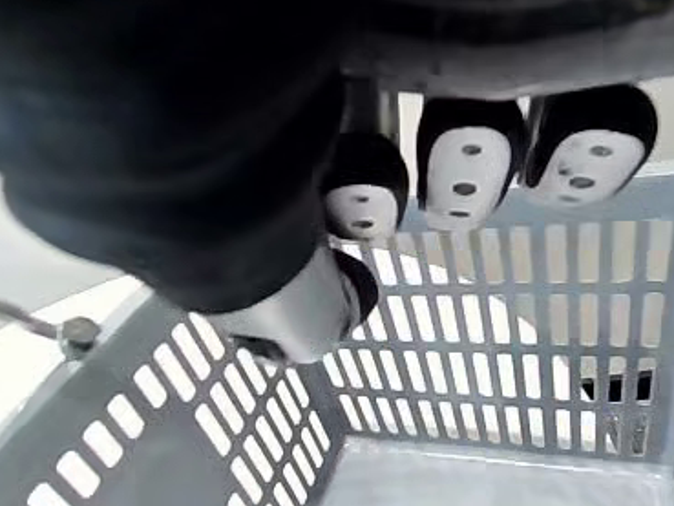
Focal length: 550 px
- Which is closer to the camera if you compare pixel (574,194) and pixel (154,119)?
1) pixel (154,119)
2) pixel (574,194)
- 1
- Give me the depth of pixel (342,31).
1) 5.8 centimetres
2) 8.1 centimetres
- 1
- depth of pixel (128,238)
1) 13.6 centimetres
2) 19.4 centimetres
3) 6.7 centimetres
4) 9.6 centimetres
- 3
- What depth would a depth sensor at the camera report for pixel (439,360)?
1) 31.9 centimetres
2) 9.6 centimetres
3) 58.2 centimetres
4) 17.5 centimetres
- 1
- distance pixel (154,119) and pixel (128,238)
- 1.9 centimetres
- I'd like the distance from the camera to pixel (499,503).
1) 3.4 centimetres
2) 31.7 centimetres
3) 7.2 centimetres
4) 15.1 centimetres
- 2
- depth from camera for pixel (486,402)
1) 15.9 centimetres
2) 65.8 centimetres
3) 32.4 centimetres
- 3
